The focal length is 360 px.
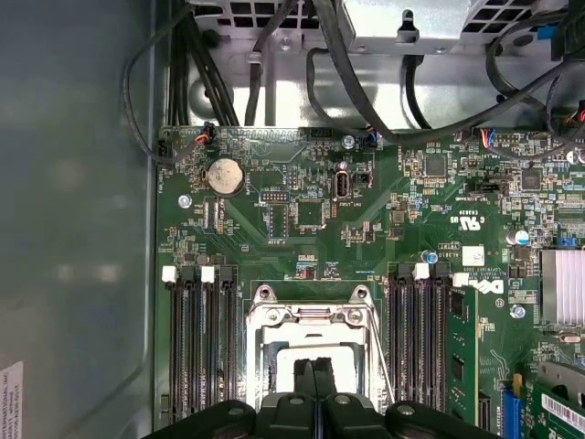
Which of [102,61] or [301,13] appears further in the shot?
[301,13]

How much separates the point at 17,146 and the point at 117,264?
7.6cm

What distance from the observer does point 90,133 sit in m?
0.141

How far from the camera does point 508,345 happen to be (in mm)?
212

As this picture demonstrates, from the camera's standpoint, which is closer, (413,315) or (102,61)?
(102,61)

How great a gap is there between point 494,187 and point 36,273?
22.0 cm

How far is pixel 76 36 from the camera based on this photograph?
131 millimetres

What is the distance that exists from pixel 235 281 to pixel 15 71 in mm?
139

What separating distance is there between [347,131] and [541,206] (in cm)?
12.5

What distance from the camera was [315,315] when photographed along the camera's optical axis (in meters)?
0.204

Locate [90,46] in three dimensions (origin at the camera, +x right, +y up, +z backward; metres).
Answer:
(-0.079, 0.070, -0.140)

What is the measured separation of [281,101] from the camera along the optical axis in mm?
228

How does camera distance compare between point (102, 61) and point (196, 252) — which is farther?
point (196, 252)

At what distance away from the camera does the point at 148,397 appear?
0.666 feet

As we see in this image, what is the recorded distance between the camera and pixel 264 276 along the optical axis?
0.688 ft

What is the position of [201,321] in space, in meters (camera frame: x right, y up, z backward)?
(-0.051, -0.055, -0.205)

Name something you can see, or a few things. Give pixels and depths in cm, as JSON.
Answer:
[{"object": "green motherboard", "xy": [248, 232], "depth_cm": 21.0}]

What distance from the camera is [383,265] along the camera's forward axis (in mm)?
212
